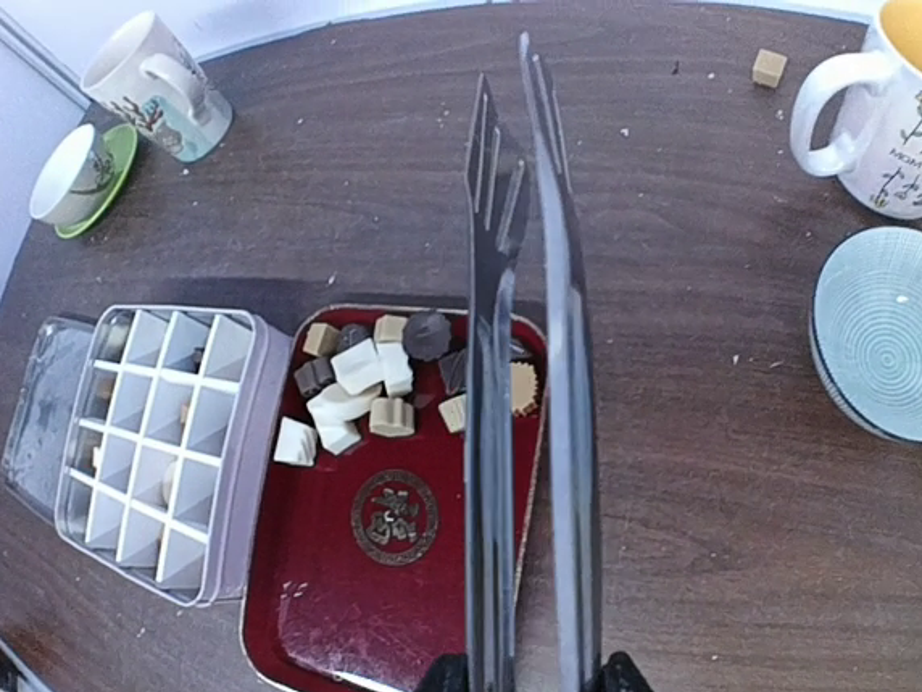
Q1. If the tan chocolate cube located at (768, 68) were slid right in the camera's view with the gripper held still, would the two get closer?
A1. no

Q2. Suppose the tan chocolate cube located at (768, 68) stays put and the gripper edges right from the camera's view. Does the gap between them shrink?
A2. yes

